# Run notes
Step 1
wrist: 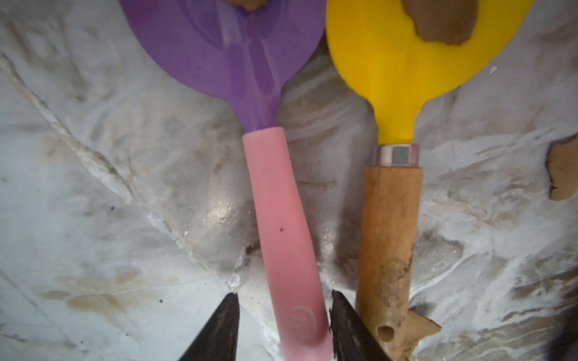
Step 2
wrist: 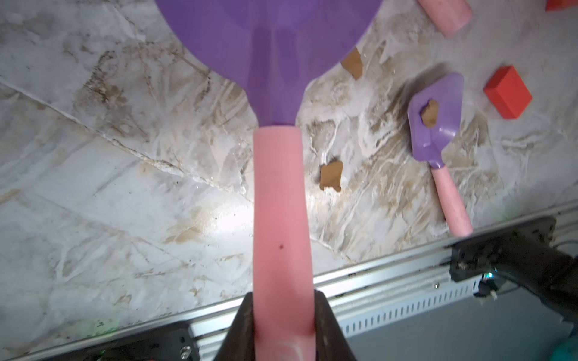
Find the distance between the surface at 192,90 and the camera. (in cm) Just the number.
19.4
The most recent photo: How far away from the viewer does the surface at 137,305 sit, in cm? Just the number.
24.5
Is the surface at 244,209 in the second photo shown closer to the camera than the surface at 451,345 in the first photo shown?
No.
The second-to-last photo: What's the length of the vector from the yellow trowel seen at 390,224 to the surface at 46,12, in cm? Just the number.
14.9
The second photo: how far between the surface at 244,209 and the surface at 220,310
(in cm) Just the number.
13.9
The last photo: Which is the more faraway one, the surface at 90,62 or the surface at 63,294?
surface at 63,294
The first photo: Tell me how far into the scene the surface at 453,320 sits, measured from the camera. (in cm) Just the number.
12.7
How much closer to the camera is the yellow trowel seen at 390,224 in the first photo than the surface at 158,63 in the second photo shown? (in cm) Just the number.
10.4
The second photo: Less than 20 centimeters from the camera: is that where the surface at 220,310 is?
No.
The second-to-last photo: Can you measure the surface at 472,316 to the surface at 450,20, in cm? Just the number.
15.3
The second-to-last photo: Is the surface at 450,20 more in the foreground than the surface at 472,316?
Yes.
